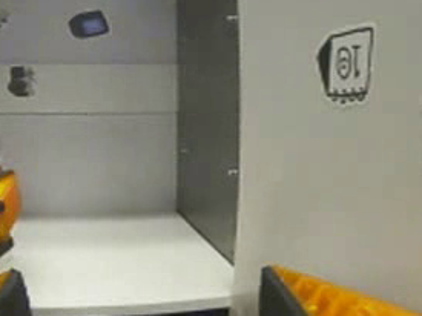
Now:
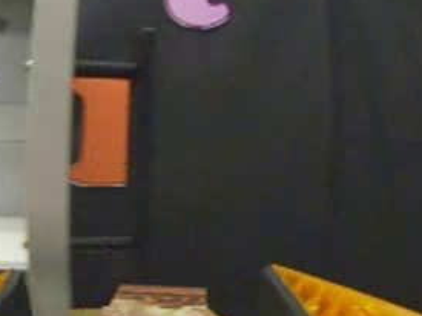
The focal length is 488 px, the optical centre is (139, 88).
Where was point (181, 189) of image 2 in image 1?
hidden
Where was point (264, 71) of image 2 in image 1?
hidden
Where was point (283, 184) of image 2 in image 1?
out of view
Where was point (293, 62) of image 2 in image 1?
out of view
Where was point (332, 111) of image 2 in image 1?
out of view
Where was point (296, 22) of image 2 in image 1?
out of view
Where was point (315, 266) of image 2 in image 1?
out of view
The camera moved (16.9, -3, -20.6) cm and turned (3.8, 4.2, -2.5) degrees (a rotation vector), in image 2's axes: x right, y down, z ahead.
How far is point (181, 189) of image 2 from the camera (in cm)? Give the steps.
Match in image 1: hidden, so can't triangulate
Estimated depth ≈ 100.2 cm
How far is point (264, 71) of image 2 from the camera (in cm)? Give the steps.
Match in image 1: hidden, so can't triangulate
Estimated depth ≈ 107.1 cm
